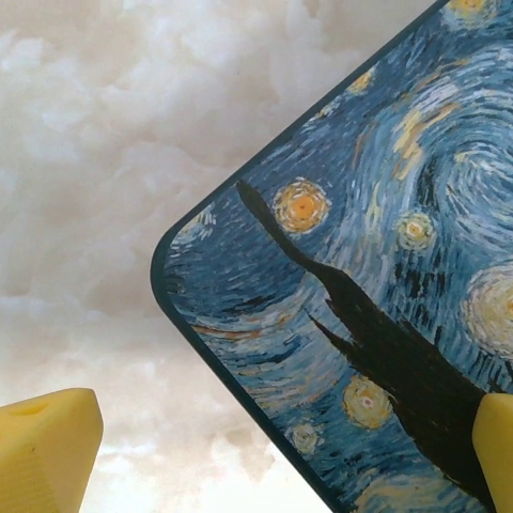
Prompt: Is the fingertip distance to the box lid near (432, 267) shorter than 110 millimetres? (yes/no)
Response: Yes.

